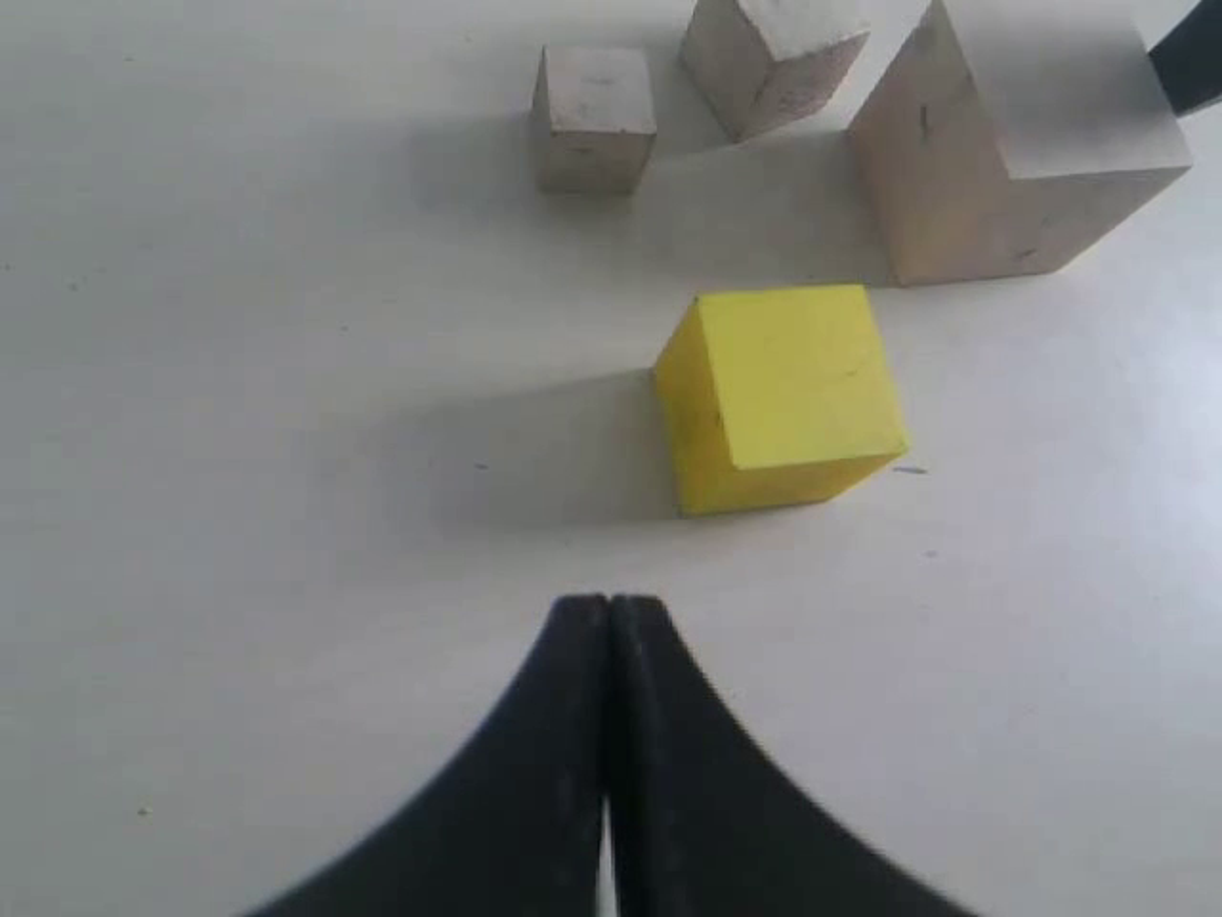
[request] Is the small wood cube at (770, 62) down or up from the yellow cube at (774, 381), going by the image?
(a) down
(b) up
[reply] (b) up
[request] Is the yellow cube at (774, 381) too wide to fit in a gripper that opens to 0.1 m?
(a) Yes
(b) No
[reply] (b) No
[request] Direction in the image for moving the slightly smaller wood cube at (596, 128) to the yellow cube at (774, 381)? Select up or down.
(a) up
(b) down
[reply] (b) down
